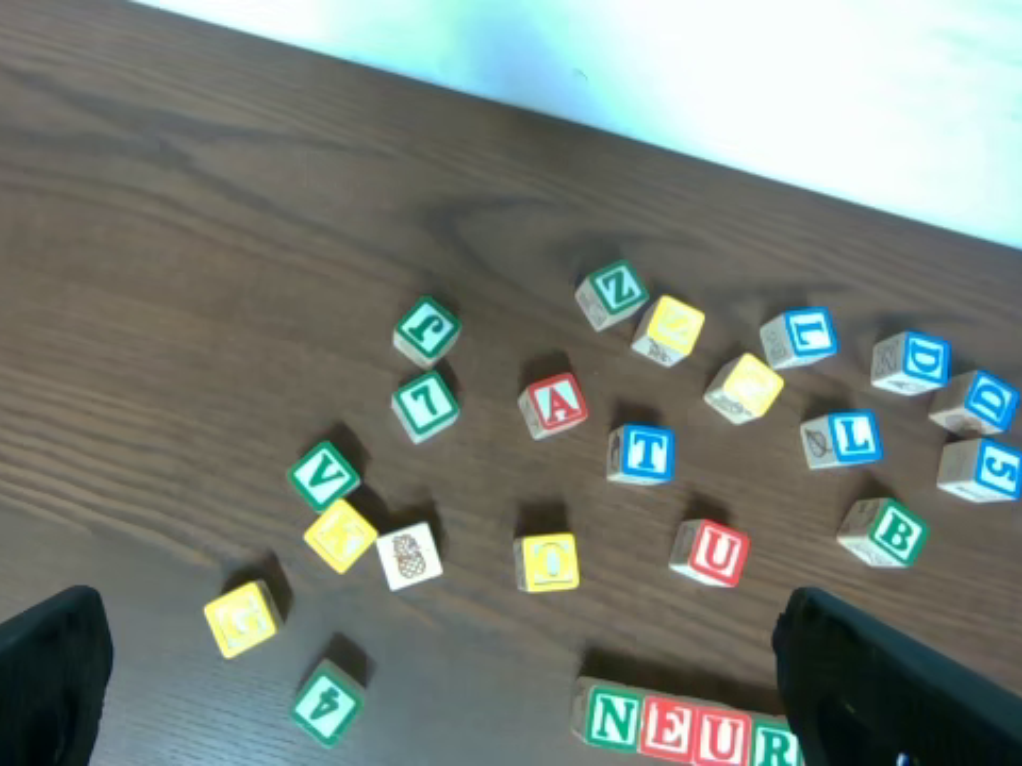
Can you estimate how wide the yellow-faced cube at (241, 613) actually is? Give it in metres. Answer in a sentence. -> In reality, the yellow-faced cube at (241, 613) is 0.034 metres wide.
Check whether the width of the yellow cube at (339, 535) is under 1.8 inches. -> yes
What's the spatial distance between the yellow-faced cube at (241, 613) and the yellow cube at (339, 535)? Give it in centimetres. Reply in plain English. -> Straight-line distance, the yellow-faced cube at (241, 613) to the yellow cube at (339, 535): 6.5 centimetres.
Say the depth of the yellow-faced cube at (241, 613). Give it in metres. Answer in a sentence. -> The range from the camera to the yellow-faced cube at (241, 613) is 0.368 metres.
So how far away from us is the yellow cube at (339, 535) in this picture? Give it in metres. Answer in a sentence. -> The camera sees the yellow cube at (339, 535) at a depth of 0.381 metres.
